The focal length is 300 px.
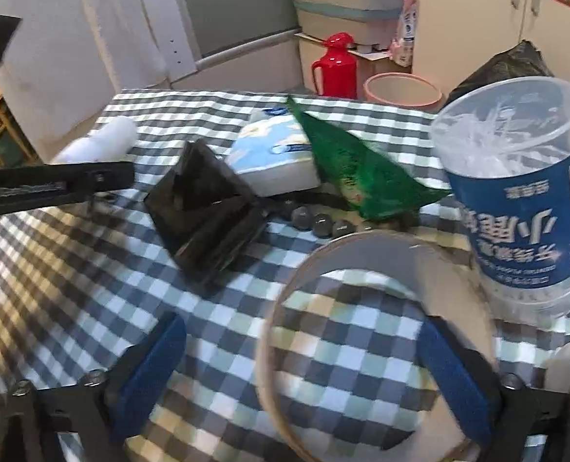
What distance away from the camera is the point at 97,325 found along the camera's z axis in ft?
0.453

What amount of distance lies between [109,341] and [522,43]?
0.803 m

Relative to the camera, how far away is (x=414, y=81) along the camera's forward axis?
0.812 m

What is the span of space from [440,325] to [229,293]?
0.094m

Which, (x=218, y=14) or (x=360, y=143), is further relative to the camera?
(x=218, y=14)

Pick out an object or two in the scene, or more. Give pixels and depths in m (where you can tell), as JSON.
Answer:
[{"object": "green packet", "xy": [363, 173], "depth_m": 0.128}, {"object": "floss-pick jar", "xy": [523, 202], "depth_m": 0.066}, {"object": "tape ring", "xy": [372, 358]}]

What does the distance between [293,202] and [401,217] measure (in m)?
0.059

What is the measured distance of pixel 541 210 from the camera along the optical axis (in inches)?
2.51

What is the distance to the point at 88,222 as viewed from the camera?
0.639 ft

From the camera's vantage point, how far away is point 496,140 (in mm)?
71

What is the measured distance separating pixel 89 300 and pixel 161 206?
0.076m

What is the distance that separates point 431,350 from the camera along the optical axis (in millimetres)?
94

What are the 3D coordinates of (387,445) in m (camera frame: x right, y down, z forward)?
(0.037, 0.081, 0.088)

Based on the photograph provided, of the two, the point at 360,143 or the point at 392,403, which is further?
the point at 360,143

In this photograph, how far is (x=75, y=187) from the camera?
0.393 ft

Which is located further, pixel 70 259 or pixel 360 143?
pixel 70 259

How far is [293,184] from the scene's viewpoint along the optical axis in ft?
0.508

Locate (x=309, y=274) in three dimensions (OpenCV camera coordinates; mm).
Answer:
(11, 19, 133)
